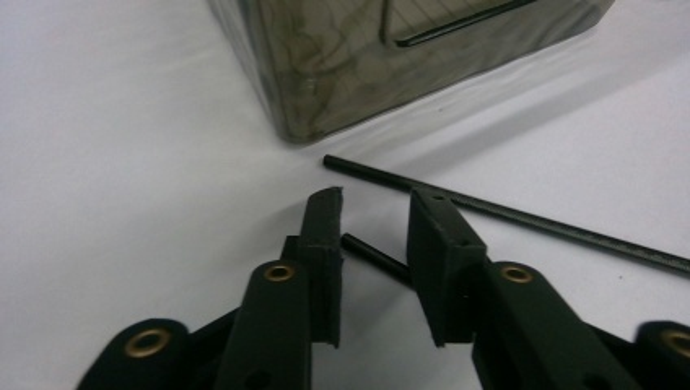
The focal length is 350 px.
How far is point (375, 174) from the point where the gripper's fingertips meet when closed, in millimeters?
19

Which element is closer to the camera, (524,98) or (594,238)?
(594,238)

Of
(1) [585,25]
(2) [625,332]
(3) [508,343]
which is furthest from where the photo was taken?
(1) [585,25]

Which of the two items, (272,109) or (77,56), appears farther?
(77,56)

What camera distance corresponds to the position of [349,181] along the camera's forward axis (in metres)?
0.13

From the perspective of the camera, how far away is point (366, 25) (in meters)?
0.09

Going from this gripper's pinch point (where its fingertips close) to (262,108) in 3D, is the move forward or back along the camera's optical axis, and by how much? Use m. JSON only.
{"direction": "forward", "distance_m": 0.022}

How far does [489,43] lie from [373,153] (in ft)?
0.19

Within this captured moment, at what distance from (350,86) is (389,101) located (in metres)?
0.02

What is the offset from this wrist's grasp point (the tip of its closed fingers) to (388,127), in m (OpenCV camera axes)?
(0.007, -0.033, 0.021)

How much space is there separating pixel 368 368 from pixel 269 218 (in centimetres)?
5.6

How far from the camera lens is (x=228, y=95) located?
0.14 m

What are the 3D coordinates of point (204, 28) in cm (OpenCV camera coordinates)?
(-6.3, -7.4, 15.6)

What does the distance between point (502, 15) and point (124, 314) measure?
0.15 m

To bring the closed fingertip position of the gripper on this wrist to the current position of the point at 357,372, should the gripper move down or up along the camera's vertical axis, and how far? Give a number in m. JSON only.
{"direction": "down", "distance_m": 0.043}

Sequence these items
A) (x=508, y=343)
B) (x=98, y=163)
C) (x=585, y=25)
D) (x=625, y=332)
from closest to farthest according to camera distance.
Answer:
(x=508, y=343) → (x=625, y=332) → (x=98, y=163) → (x=585, y=25)

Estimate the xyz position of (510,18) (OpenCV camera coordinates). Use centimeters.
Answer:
(5.6, -6.0, 11.9)

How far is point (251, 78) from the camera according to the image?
128 millimetres

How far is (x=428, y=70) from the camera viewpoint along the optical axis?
0.12 meters

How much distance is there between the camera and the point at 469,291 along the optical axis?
2.84 inches

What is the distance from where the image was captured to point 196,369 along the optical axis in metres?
0.06

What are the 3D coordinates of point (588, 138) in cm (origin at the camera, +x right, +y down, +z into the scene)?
(9.1, -2.1, 13.1)

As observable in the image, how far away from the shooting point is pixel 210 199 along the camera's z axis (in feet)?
0.41

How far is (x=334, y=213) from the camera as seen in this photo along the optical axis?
8.6 cm

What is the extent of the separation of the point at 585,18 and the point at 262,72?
0.14 metres

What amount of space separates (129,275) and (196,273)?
0.071 feet

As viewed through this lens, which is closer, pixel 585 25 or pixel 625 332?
pixel 625 332
